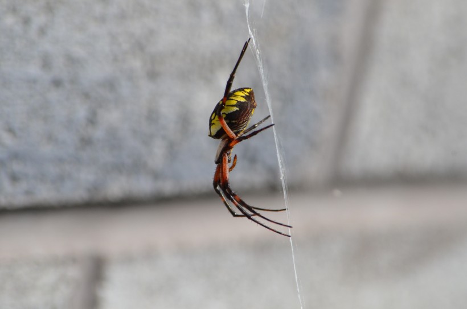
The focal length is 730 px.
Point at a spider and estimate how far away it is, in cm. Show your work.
Pixel: (231, 136)
Endpoints: (241, 216), (245, 42)
Span in the image = √((245 - 241)² + (216 - 42)²) = 174 px
Actual span ≈ 4.0 cm
Distance = focal length · actual span / span in the image = 730 · 4.0 / 174 = 16.8 cm
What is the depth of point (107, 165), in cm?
19.3
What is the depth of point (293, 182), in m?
0.22
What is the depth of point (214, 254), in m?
0.22
